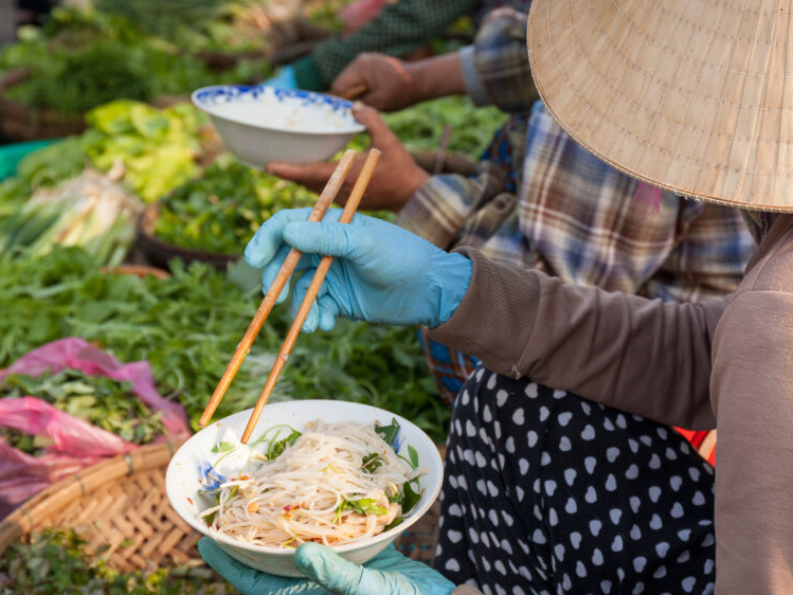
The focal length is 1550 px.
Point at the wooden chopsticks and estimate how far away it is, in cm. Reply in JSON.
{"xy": [311, 293], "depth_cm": 103.3}
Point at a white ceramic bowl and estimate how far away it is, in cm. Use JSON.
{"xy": [299, 420], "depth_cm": 109.6}
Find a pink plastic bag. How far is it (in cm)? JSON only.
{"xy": [36, 416], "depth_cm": 137.6}
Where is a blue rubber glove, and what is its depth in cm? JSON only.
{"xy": [347, 591], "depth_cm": 94.4}
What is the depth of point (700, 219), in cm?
132.2
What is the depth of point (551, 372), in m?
1.114
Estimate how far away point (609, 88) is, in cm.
93.5
